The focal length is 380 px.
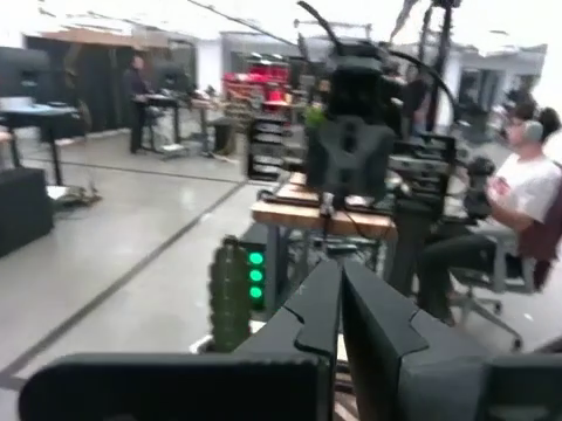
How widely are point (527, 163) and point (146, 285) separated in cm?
257.0

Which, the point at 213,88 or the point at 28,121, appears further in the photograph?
the point at 213,88

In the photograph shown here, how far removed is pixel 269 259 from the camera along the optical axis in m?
2.12

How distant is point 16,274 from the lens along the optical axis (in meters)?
2.89

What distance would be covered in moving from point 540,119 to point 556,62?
299.5 cm

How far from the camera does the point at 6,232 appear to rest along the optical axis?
10.170 feet

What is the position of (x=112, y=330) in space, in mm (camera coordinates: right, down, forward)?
(-994, 714, 2323)

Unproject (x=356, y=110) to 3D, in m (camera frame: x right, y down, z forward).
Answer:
(0.069, -0.091, 0.342)

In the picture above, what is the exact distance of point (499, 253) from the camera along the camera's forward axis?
6.249ft

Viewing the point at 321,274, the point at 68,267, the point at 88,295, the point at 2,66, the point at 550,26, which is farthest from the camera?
the point at 550,26

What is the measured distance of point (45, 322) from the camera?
7.818ft

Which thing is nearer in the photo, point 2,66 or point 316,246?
point 316,246

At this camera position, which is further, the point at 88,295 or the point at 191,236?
the point at 191,236

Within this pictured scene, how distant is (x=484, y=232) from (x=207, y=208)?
10.002 ft

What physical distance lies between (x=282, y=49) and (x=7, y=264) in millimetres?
4455

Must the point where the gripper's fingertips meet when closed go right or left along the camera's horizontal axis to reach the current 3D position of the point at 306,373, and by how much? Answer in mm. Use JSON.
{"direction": "left", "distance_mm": 17}

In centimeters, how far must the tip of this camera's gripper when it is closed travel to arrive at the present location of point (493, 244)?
212.5

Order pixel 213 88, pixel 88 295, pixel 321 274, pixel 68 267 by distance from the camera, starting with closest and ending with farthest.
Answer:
1. pixel 321 274
2. pixel 88 295
3. pixel 68 267
4. pixel 213 88

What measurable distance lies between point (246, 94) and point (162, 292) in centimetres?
419.8

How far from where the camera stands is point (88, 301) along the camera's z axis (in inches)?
102.47

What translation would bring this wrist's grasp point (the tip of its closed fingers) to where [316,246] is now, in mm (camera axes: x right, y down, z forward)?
(263, 257, 2832)

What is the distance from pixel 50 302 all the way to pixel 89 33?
3.95 metres

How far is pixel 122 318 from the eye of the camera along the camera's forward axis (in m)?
2.44

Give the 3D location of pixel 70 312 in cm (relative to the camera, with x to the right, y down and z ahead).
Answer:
(-131.6, 64.5, 247.5)

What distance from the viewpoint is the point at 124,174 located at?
17.671 ft

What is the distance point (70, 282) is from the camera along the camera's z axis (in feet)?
9.24

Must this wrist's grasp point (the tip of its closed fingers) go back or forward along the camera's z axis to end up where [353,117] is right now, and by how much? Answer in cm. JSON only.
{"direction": "forward", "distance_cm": 23.3}
